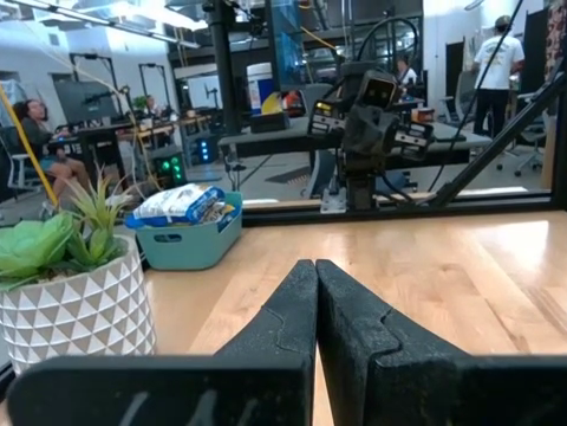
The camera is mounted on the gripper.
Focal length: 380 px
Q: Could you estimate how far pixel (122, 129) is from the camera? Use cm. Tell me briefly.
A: Seen from the camera, pixel (122, 129) lies at a depth of 428.3 cm.
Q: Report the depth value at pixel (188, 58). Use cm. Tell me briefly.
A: In camera coordinates, pixel (188, 58) has a depth of 487.7 cm.
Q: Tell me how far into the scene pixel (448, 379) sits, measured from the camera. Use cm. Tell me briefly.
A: In this image, the depth of pixel (448, 379) is roughly 3.7 cm.
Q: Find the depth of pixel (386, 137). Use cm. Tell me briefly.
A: Relative to the camera, pixel (386, 137) sits at a depth of 55.0 cm.
